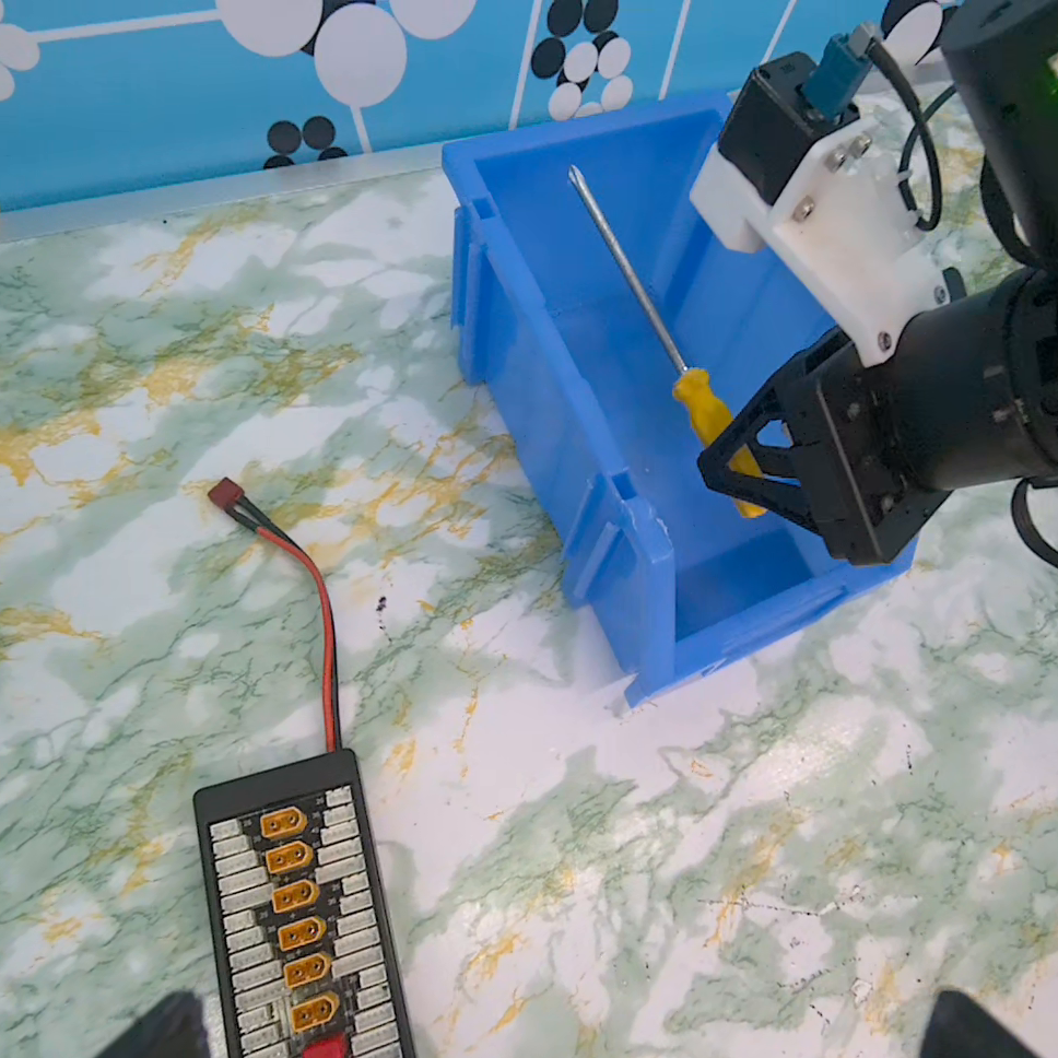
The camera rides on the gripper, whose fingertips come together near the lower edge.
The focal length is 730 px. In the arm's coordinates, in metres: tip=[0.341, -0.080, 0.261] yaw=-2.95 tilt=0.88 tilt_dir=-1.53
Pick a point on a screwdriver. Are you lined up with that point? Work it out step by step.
Screwdriver: at (693, 385)
Spot straight below the gripper: (439, 974)
Error right in the picture ≈ 0.093 m
Error up in the picture ≈ 0.223 m
Picture right, in the arm's axes = (cos(yaw), sin(yaw)) = (cos(-2.95), sin(-2.95)) = (-0.982, -0.190)
Picture up, in the arm's axes = (-sin(yaw), cos(yaw)) = (0.190, -0.982)
Move = error right × picture right + error up × picture up = 0.093 × (-0.982, -0.190) + 0.223 × (0.190, -0.982) = (-0.049, -0.237) m
Goal = tip + move = (0.341, -0.080) + (-0.049, -0.237) = (0.292, -0.317) m
Length of the move = √((-0.049)² + (-0.237)²) = 0.242 m
Lined up (within 0.02 m)? 0.242 ≥ 0.02, so no
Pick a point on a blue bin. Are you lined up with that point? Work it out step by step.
Blue bin: at (701, 585)
Spot straight below the gripper: (439, 974)
Error right in the picture ≈ 0.133 m
Error up in the picture ≈ 0.182 m
Picture right, in the arm's axes = (cos(yaw), sin(yaw)) = (cos(-2.95), sin(-2.95)) = (-0.982, -0.190)
Picture up, in the arm's axes = (-sin(yaw), cos(yaw)) = (0.190, -0.982)
Move = error right × picture right + error up × picture up = 0.133 × (-0.982, -0.190) + 0.182 × (0.190, -0.982) = (-0.096, -0.204) m
Goal = tip + move = (0.341, -0.080) + (-0.096, -0.204) = (0.245, -0.284) m
Length of the move = √((-0.096)² + (-0.204)²) = 0.225 m
Lined up (within 0.02 m)? 0.225 ≥ 0.02, so no
